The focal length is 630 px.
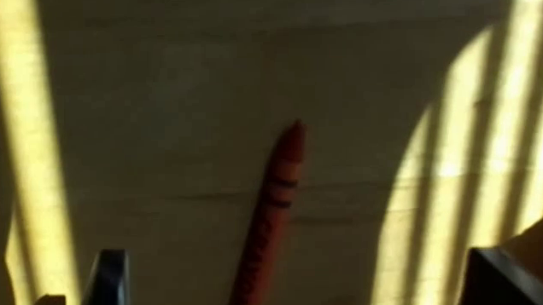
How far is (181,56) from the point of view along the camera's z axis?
0.17m

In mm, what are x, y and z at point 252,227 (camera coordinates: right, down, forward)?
(-6, 23, 190)

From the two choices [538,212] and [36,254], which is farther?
[538,212]

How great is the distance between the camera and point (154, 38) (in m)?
0.16

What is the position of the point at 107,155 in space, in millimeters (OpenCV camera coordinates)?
(-46, 1, 173)

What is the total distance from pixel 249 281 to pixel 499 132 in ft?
0.28

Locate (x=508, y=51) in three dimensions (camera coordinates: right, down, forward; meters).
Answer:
(0.065, -0.028, 0.188)

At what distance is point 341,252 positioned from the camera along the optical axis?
20.2cm

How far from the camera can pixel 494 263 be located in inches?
6.06

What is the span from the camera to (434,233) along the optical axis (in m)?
0.21

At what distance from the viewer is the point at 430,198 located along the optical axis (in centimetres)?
20.1

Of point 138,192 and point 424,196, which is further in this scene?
point 424,196

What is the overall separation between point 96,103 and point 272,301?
3.41 inches

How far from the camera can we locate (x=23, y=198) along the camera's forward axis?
172mm

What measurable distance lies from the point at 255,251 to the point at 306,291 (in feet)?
0.09

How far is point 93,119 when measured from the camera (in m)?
0.17

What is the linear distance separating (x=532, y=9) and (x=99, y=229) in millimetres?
135

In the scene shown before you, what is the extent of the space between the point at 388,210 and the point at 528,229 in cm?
4.8

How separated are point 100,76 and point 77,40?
1.1cm

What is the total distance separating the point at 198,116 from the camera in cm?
17.5
